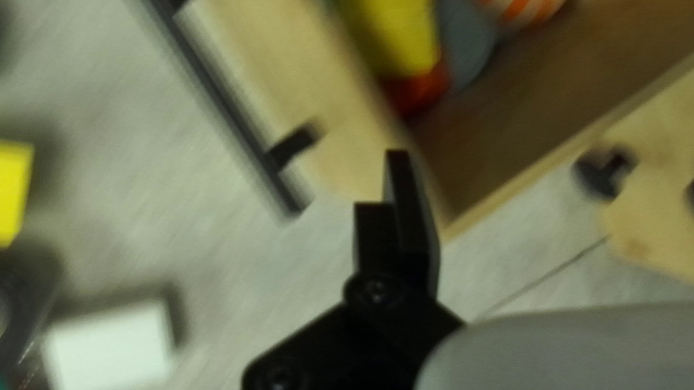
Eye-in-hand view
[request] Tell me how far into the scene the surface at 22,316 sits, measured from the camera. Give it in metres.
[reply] 0.289 metres
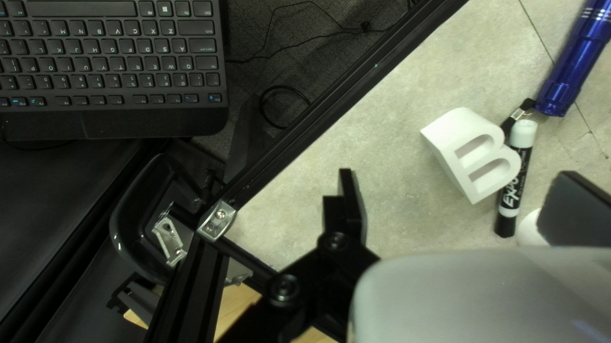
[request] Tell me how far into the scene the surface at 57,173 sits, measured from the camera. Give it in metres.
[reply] 0.715 metres
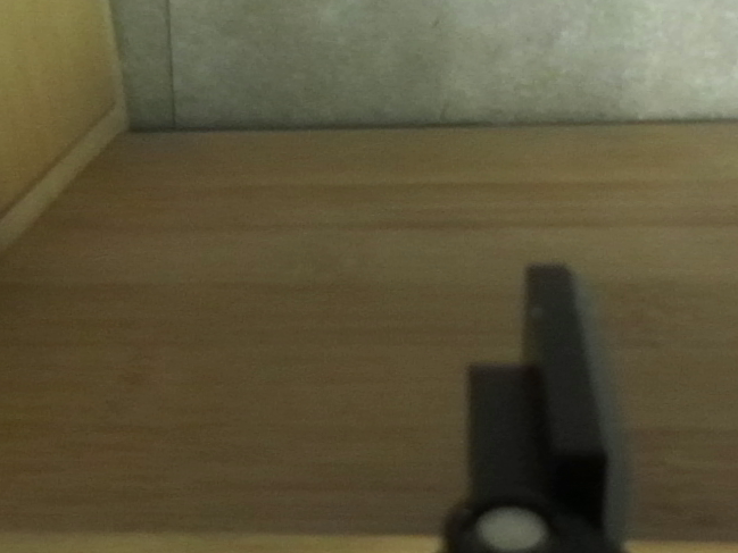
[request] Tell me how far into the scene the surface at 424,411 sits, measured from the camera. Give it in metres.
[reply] 0.174 metres
